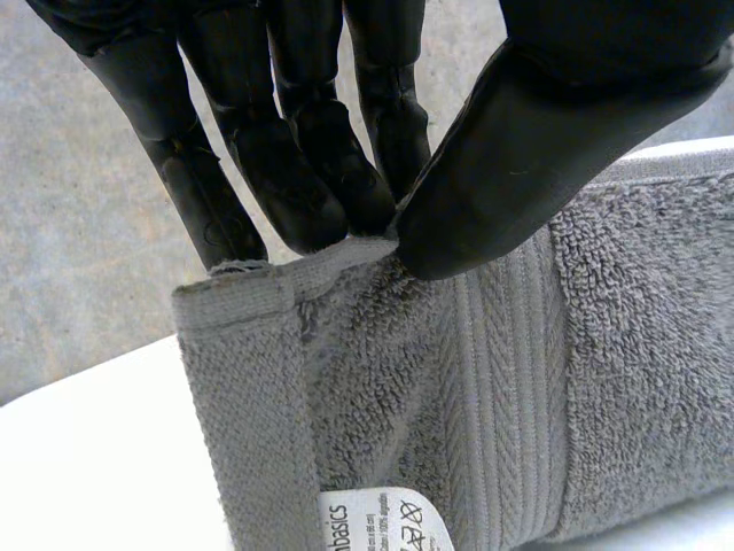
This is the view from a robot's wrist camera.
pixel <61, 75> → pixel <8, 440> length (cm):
40
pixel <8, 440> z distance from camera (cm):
44
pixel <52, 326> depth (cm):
55
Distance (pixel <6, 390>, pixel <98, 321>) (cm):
13
